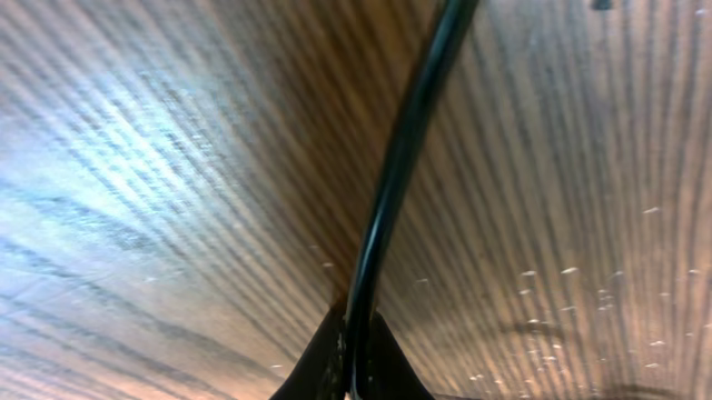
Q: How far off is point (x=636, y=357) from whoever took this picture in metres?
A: Approx. 0.12 m
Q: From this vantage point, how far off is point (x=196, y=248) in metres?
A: Approx. 0.08 m
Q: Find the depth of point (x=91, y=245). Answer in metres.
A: Approx. 0.08 m
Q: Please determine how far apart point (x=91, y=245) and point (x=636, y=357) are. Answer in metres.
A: Approx. 0.16 m
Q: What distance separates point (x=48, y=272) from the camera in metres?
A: Approx. 0.08 m
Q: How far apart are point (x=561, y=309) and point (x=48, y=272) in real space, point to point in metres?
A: Approx. 0.13 m
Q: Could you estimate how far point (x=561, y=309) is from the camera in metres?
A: Approx. 0.10 m
